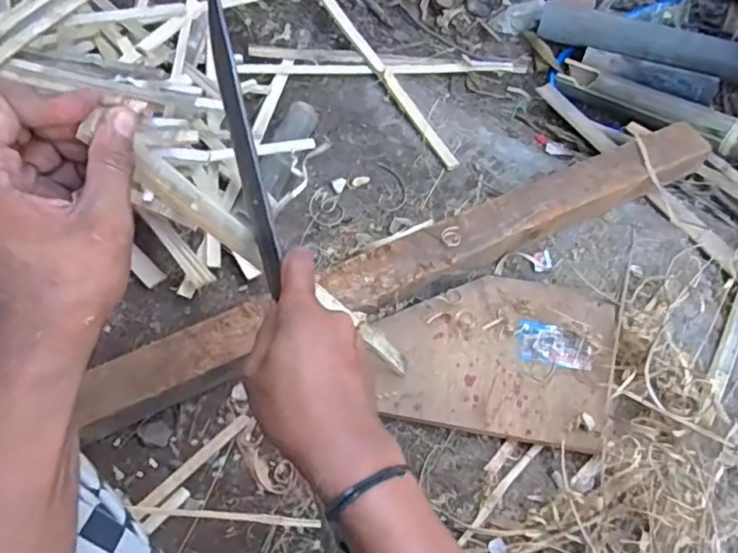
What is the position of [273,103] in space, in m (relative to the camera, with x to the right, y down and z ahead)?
(-0.157, -0.286, 0.991)

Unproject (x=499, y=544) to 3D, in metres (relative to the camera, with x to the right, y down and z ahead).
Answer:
(0.141, 0.287, 0.635)

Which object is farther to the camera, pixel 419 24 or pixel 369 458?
pixel 419 24

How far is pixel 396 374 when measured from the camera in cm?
72.3

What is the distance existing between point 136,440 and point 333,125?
55.5 centimetres

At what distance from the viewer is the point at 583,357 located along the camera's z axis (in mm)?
718

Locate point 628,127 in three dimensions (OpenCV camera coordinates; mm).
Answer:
(430, -247, 974)

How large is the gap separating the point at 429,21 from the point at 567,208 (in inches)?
21.89

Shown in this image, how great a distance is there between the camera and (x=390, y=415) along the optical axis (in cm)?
71.0

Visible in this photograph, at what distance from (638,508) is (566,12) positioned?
834mm

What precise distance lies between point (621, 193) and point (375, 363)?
426 millimetres

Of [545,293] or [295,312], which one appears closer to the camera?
[295,312]

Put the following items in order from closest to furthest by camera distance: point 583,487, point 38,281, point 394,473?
point 38,281 → point 394,473 → point 583,487

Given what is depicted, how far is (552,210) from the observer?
80.0cm

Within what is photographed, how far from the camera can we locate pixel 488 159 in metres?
0.925

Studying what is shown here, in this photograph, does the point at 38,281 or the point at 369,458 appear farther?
the point at 369,458

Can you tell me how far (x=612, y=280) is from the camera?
798 millimetres

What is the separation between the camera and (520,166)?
36.02 inches

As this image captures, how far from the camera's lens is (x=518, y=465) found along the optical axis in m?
0.677

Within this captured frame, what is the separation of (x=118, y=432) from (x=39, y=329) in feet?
1.618

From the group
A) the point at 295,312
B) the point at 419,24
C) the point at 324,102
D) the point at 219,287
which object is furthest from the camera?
the point at 419,24

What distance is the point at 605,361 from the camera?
701mm

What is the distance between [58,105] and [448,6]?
1.026 m
